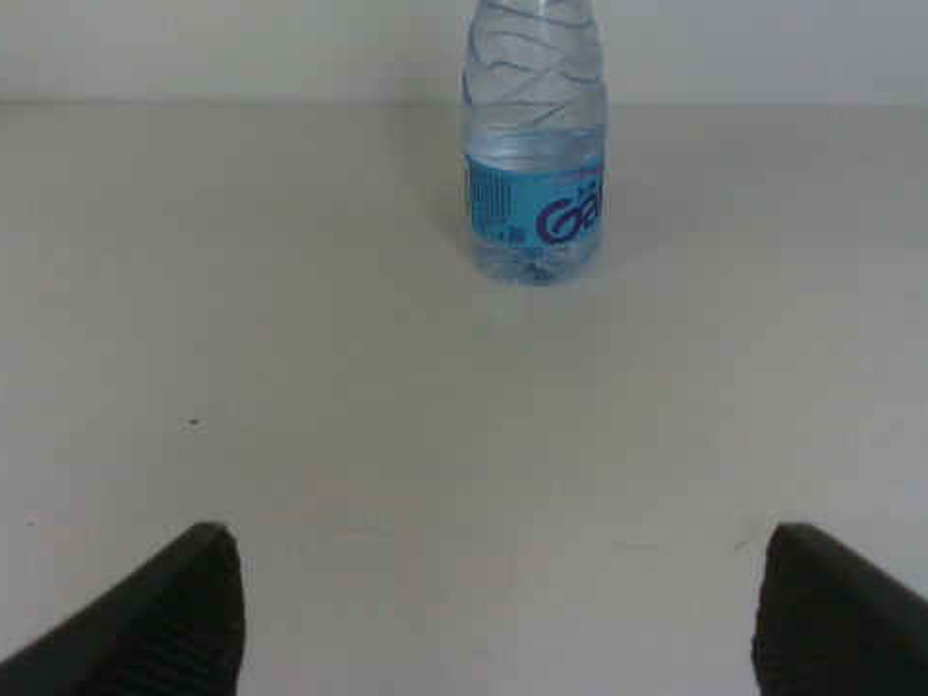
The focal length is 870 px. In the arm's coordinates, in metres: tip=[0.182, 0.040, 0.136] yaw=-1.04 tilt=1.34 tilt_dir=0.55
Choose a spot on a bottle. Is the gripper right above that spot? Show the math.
Bottle: at (536, 89)
Where the gripper would land: below the image
Error right in the image: about 0.024 m
Error up in the image: about 0.294 m
Image right, in the arm's axes = (cos(yaw), sin(yaw)) = (cos(-1.04), sin(-1.04)) = (0.506, -0.862)
Image up, in the arm's axes = (-sin(yaw), cos(yaw)) = (0.862, 0.506)
Move = error right * image right + error up * image up = 0.024 * (0.506, -0.862) + 0.294 * (0.862, 0.506) = (0.266, 0.128) m
Goal = tip + move = (0.182, 0.040) + (0.266, 0.128) = (0.448, 0.168) m
Length of the move = sqrt(0.266^2 + 0.128^2) = 0.295 m
Lined up (within 0.02 m)? 0.295 >= 0.02, so no
